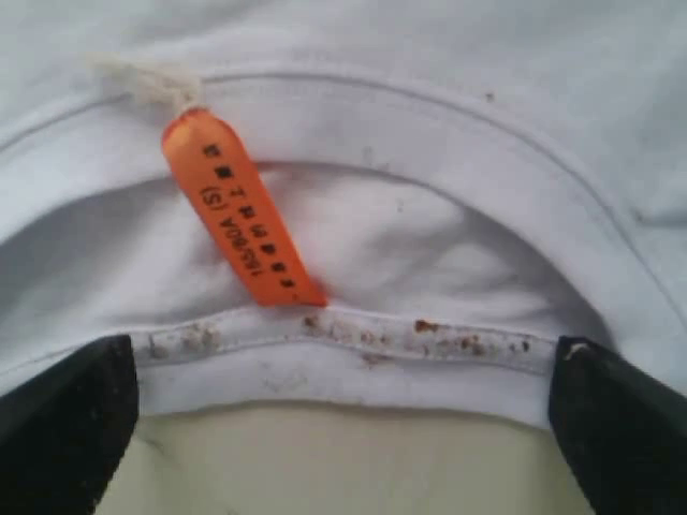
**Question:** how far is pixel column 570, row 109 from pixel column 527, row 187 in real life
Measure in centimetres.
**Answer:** Straight line: 1.8 cm.

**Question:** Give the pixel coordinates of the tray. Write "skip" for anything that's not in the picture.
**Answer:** skip

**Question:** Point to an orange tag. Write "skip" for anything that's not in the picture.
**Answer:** column 242, row 215

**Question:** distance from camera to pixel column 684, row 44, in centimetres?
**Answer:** It's 10.7 cm away.

